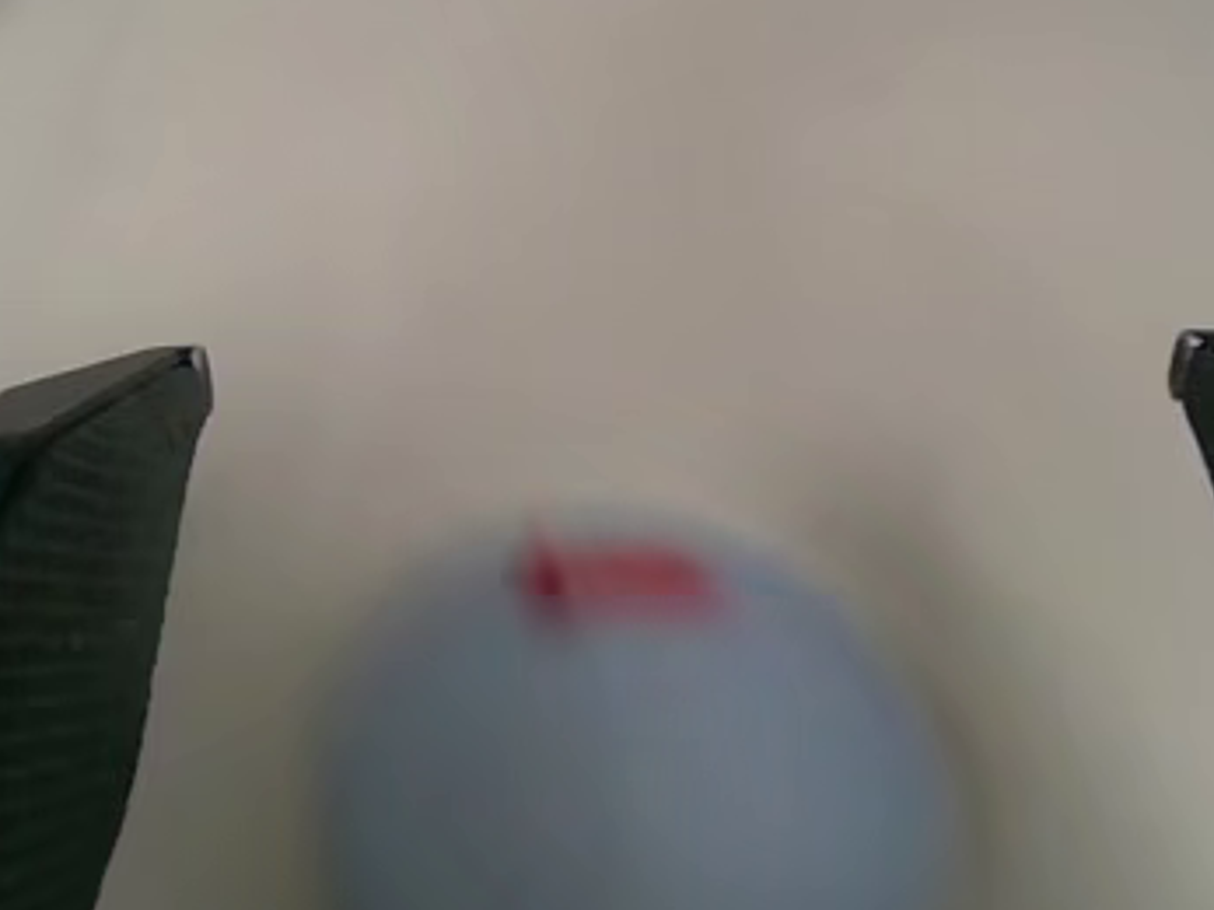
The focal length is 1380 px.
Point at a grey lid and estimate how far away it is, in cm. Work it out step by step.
Pixel: (641, 827)
Edges: (320, 822), (956, 822)
Apparent size = 956 − 320 = 636 px
Physical size ≈ 5.7 cm
Distance from the camera = focal length × physical size ÷ apparent size = 1380 × 5.7 ÷ 636 = 12.4 cm
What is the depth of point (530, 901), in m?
0.111
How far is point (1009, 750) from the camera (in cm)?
12.6
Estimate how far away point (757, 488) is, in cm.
15.6
